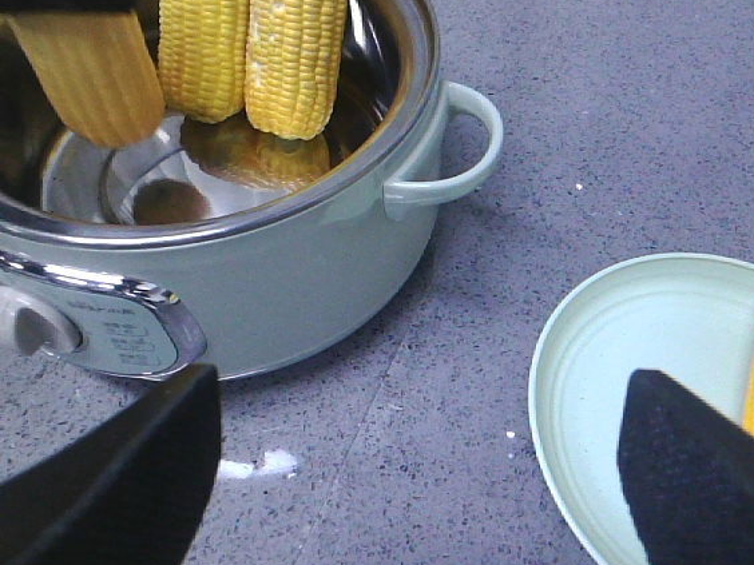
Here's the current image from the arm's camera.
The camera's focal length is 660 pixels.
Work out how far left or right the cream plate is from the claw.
Right 14.5cm
